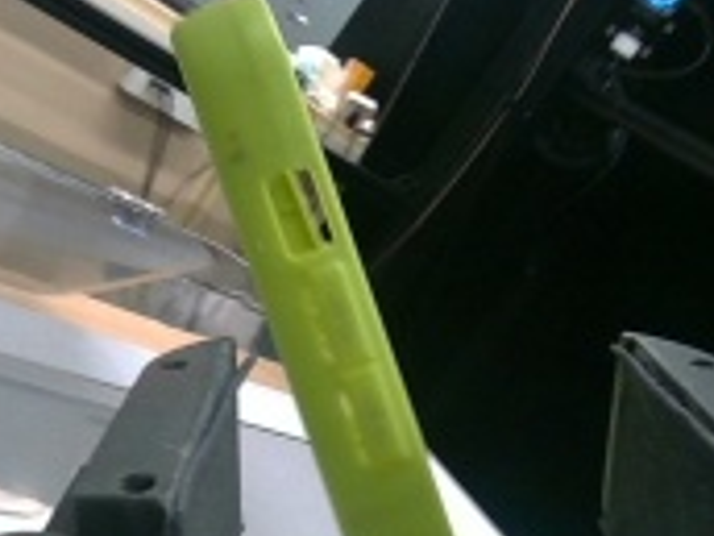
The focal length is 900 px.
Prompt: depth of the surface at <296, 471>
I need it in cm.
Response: The range from the camera to the surface at <296, 471> is 28.5 cm.

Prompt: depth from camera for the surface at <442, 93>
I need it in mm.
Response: In camera coordinates, the surface at <442, 93> has a depth of 1537 mm.

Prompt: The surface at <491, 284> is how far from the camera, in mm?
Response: The surface at <491, 284> is at a depth of 1681 mm.

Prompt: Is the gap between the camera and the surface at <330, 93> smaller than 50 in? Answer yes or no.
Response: No

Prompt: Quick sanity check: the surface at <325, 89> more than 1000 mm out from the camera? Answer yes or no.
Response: Yes

